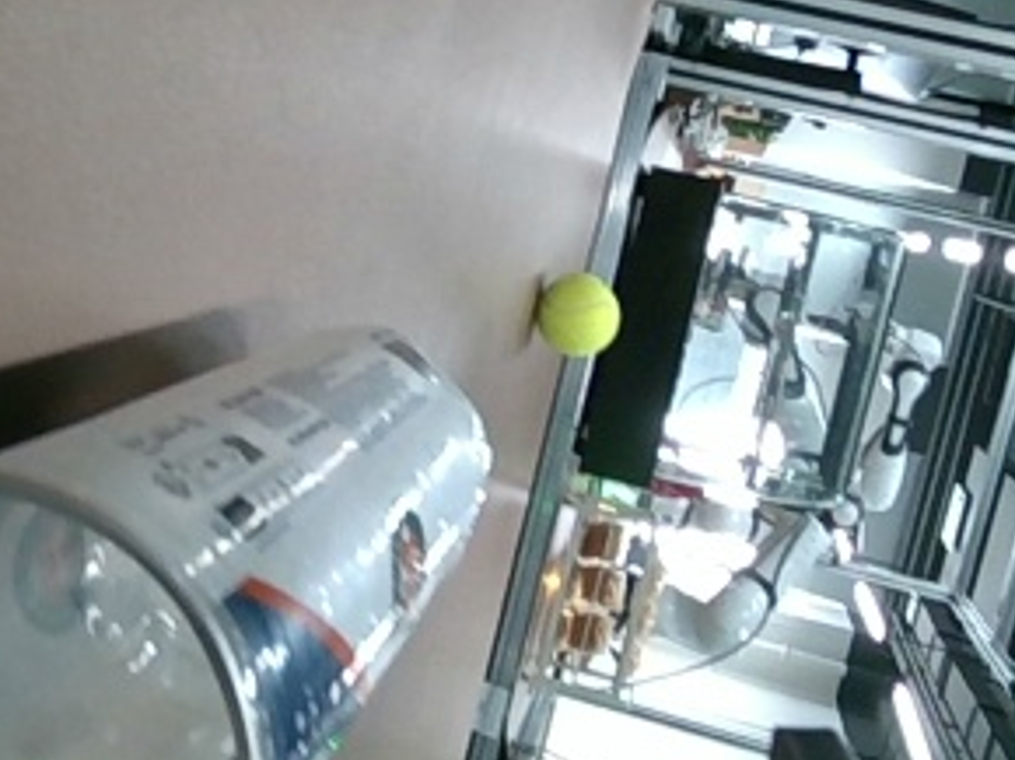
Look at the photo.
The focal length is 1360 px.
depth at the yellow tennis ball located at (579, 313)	107.4cm
